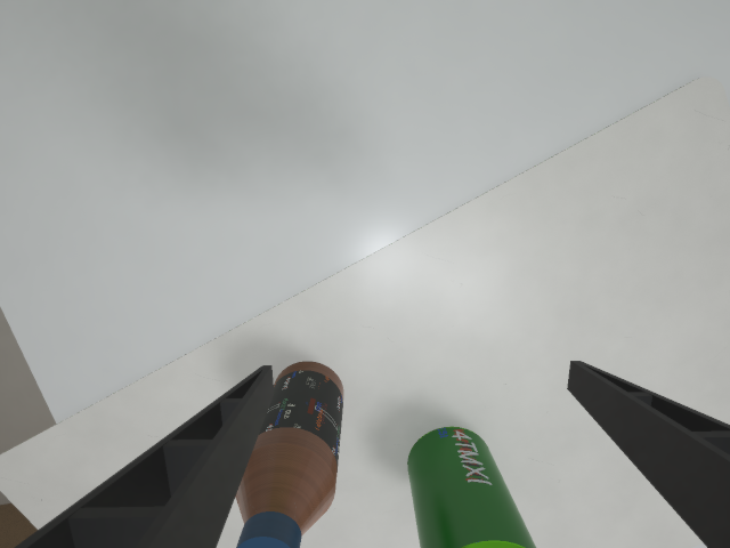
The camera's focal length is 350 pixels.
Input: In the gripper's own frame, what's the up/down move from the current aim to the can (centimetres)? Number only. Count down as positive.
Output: 14.5
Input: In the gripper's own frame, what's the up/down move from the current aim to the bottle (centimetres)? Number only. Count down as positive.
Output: 8.9
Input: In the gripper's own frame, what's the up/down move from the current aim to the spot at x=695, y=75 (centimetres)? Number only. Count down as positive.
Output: -13.3
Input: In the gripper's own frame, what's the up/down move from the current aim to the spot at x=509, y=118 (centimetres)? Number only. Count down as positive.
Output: -10.6
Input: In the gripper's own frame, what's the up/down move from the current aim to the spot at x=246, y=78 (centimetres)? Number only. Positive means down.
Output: -13.1
